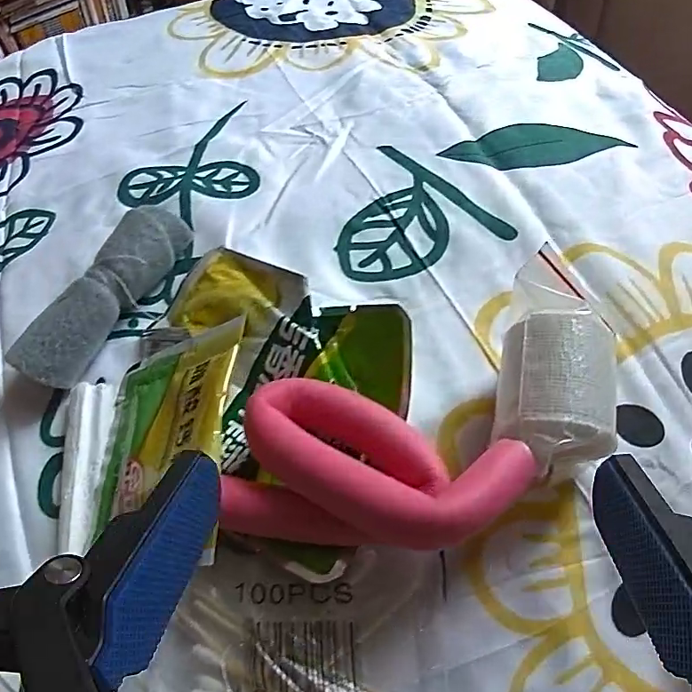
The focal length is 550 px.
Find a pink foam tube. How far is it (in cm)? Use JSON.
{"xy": [404, 502], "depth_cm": 12.5}
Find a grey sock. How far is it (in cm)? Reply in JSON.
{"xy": [59, 345], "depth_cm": 16.5}
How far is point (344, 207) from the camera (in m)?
0.24
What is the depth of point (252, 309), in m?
0.19
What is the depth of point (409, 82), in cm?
30.4
